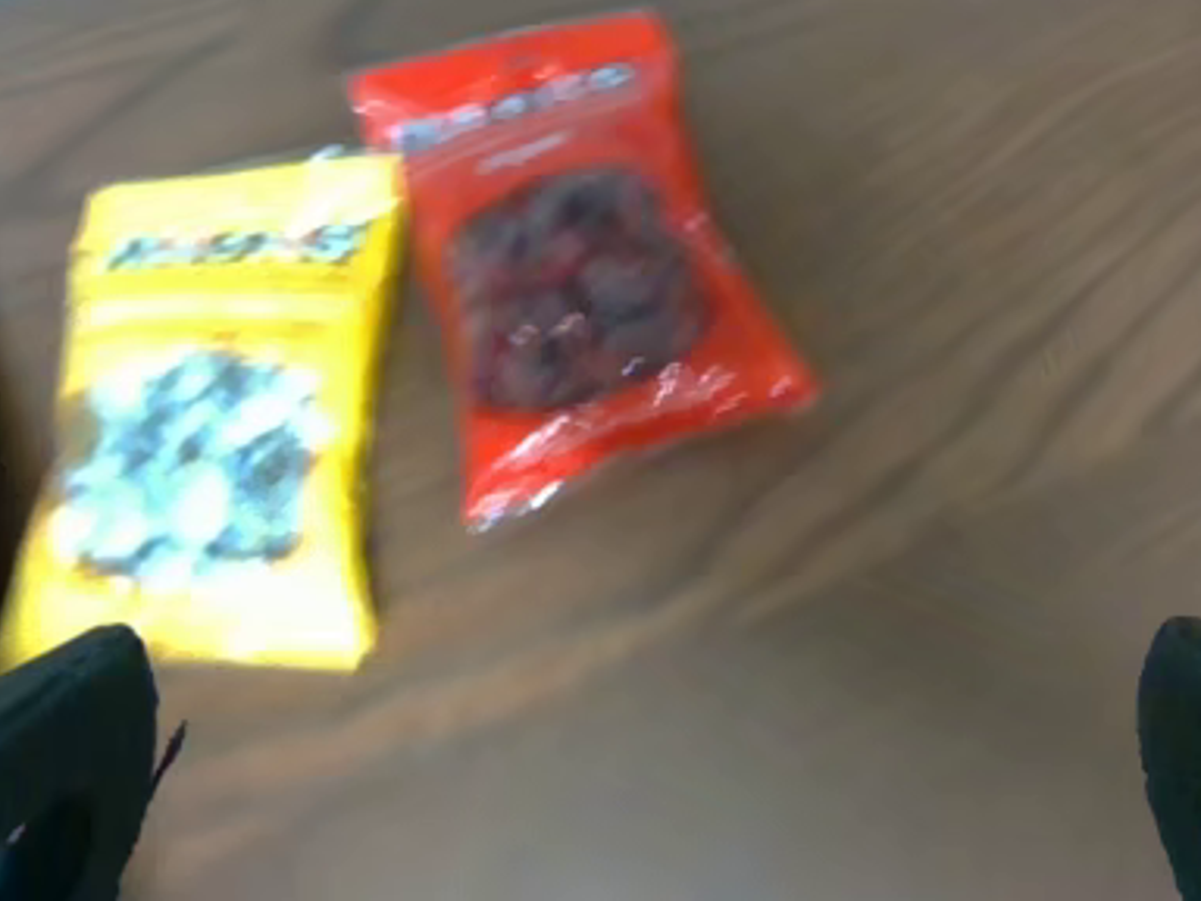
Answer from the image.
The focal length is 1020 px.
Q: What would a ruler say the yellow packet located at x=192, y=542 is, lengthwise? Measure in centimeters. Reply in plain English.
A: It comes to about 16.3 cm.
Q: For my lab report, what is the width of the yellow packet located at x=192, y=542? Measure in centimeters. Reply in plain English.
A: Around 10.0 cm across.
